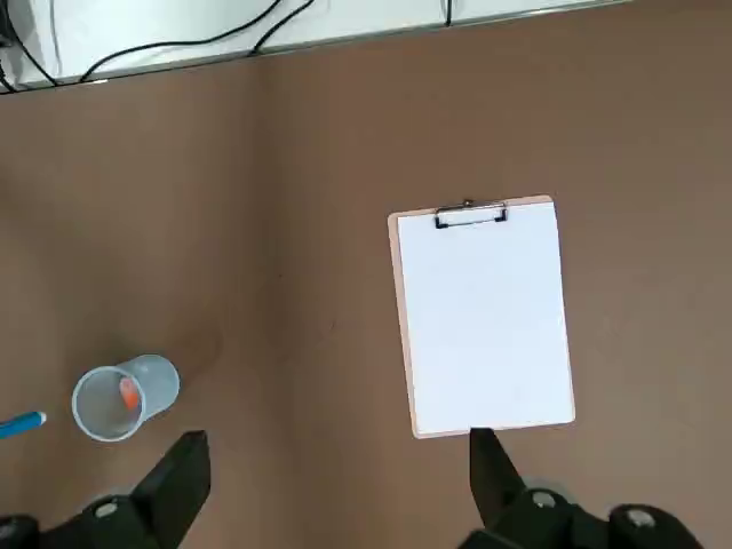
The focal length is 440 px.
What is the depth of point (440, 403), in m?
0.605
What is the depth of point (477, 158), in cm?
59.9
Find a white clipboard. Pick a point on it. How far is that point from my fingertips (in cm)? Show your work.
Where the fingertips would meet: pixel (343, 431), depth ≈ 15.6 cm
White clipboard: pixel (486, 326), depth ≈ 60.1 cm
Forward = object depth - fingertip depth = 60.1 - 15.6 = 44.5 cm
Right of the fingertips ≈ 17.0 cm
Down from the fingertips ≈ 1.3 cm
Distance = √(forward² + right² + down²) = √(44.5² + 17.0² + 1.3²) = 47.7 cm
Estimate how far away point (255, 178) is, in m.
0.610
